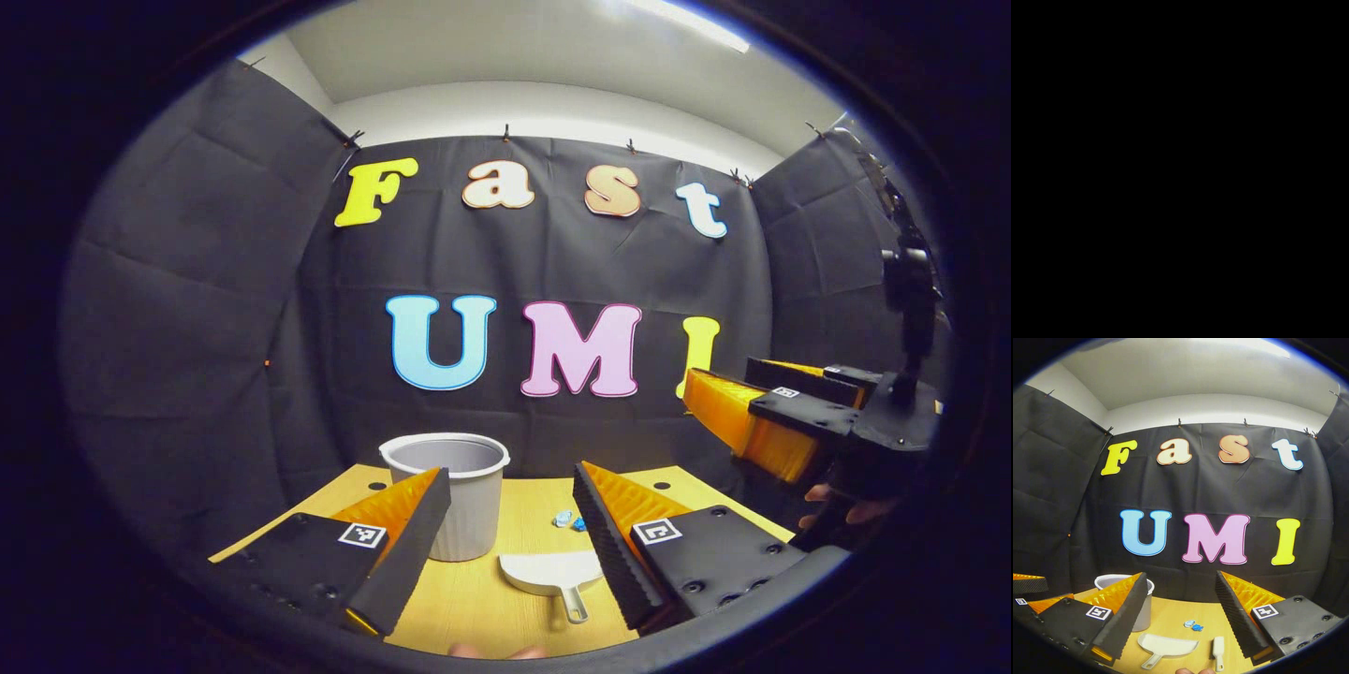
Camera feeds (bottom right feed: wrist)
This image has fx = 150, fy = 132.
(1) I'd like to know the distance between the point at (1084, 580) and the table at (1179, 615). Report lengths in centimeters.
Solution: 74.8 cm.
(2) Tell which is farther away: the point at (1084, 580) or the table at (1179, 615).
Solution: The point at (1084, 580).
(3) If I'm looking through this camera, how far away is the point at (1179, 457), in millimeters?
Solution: 948 mm.
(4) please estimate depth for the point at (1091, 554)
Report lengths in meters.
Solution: 0.899 m.
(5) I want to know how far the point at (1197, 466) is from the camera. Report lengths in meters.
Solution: 0.900 m.
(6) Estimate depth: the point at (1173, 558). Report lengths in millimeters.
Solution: 802 mm.
